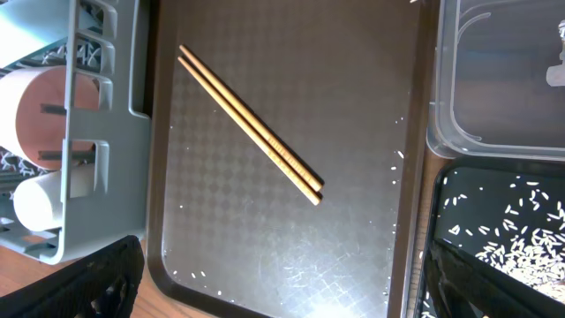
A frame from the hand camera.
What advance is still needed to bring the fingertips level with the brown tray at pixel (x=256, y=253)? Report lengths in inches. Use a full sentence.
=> Counting only the direction the gripper points, the brown tray is ahead of the jaw tips by 6.6 inches.
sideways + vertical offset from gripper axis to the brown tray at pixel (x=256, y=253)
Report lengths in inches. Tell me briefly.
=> Go 1.0 inches to the left and 6.0 inches down.
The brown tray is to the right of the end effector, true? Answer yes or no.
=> No.
